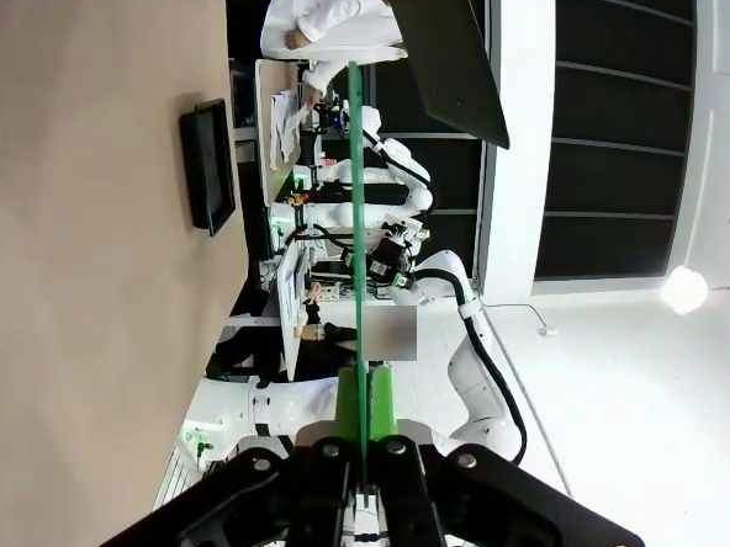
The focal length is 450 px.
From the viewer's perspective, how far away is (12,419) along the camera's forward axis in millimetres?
221

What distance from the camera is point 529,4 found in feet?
12.119

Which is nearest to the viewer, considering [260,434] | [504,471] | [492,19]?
[504,471]

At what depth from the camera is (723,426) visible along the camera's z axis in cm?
298.3

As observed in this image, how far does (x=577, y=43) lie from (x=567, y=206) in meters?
1.900

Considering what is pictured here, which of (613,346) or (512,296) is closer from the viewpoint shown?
(613,346)

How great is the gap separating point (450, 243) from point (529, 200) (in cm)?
107.3

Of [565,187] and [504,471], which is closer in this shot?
[504,471]

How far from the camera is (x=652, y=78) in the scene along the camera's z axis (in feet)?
13.352

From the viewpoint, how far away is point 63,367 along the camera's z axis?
0.293 metres

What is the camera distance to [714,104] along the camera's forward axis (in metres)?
3.827

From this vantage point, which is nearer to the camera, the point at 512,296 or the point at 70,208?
the point at 70,208

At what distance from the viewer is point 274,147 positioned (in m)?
1.889

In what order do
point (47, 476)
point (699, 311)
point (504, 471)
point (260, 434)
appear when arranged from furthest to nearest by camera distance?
point (699, 311) → point (260, 434) → point (47, 476) → point (504, 471)

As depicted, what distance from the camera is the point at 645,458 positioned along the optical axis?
2910 millimetres

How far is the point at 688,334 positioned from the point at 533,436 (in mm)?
2680

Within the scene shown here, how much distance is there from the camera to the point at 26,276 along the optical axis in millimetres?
253

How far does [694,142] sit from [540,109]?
228.4 centimetres

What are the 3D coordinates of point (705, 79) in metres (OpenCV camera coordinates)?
(4.099, -2.335, 3.869)

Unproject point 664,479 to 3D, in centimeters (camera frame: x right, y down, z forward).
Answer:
(234.8, 162.9, 268.4)

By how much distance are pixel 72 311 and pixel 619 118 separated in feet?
17.811

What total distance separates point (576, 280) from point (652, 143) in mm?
2010

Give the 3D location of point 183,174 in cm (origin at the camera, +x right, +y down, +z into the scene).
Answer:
(-25.2, -13.7, 57.5)
